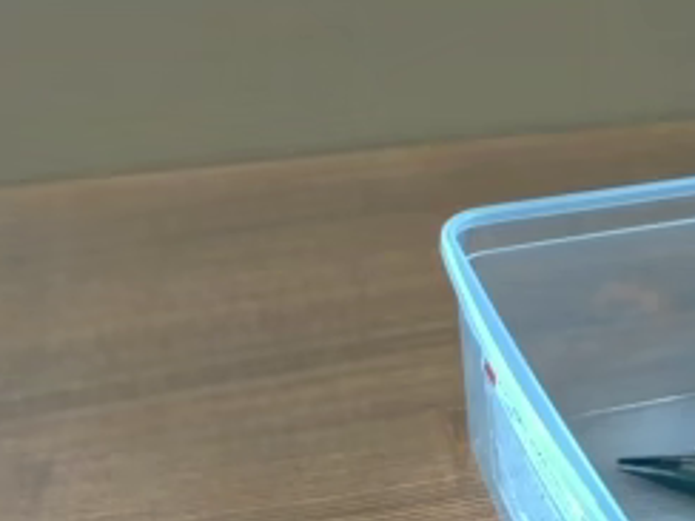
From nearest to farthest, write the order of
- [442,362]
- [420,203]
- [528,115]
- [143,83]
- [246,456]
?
[246,456] < [442,362] < [420,203] < [143,83] < [528,115]

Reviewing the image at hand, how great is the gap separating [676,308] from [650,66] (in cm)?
31.8

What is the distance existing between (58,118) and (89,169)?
3.9 cm

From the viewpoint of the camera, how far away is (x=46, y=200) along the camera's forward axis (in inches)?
23.02

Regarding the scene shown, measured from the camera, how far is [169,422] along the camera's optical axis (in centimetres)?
39.1

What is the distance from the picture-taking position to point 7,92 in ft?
1.908

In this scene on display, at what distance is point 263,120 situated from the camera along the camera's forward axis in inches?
24.08

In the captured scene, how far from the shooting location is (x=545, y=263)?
341mm

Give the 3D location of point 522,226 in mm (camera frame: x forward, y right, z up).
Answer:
(331, 64, 12)

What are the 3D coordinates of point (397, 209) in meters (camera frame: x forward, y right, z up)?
(0.549, 0.030, 0.031)

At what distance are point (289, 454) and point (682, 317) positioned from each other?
0.543ft

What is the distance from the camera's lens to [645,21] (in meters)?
0.612

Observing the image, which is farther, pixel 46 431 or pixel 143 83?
pixel 143 83

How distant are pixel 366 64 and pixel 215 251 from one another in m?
0.172

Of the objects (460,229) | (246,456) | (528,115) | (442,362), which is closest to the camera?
(460,229)

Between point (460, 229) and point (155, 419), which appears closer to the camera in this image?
point (460, 229)

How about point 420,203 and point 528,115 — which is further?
point 528,115

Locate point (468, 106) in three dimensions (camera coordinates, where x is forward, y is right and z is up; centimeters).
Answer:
(62.5, 8.3, 10.5)

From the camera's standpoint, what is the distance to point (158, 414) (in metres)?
0.395

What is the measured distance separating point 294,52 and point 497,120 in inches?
5.82

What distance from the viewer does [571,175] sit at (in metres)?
0.575

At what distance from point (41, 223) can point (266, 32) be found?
181 mm

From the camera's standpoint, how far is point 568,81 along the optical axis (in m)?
0.627
